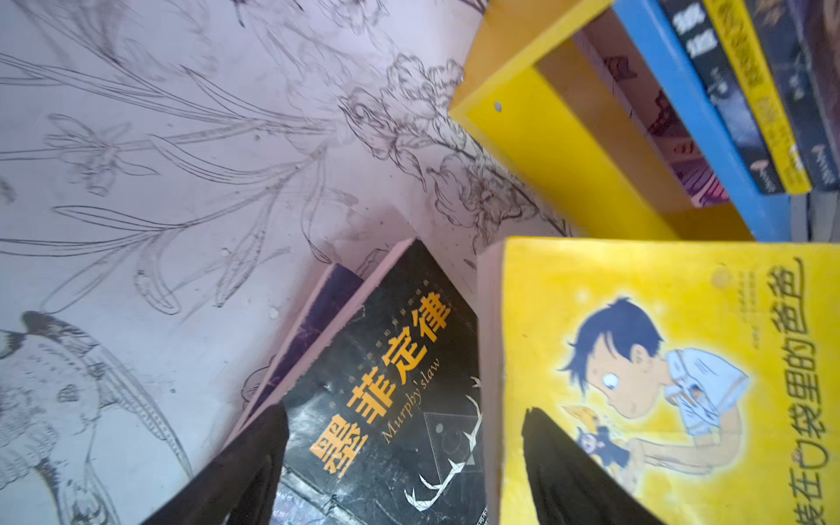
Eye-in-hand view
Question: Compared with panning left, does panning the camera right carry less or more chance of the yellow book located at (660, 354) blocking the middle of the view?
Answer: more

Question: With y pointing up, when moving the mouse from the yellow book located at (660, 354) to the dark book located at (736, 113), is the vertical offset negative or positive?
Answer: positive

